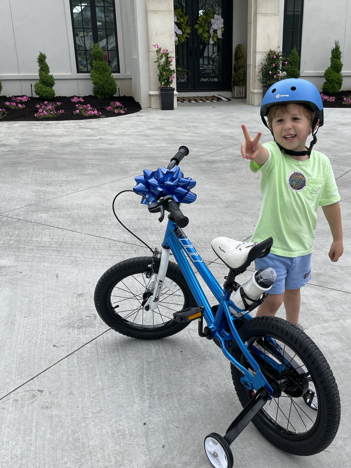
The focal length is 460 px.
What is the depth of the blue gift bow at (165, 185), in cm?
211.5
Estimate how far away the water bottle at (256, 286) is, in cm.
179.0
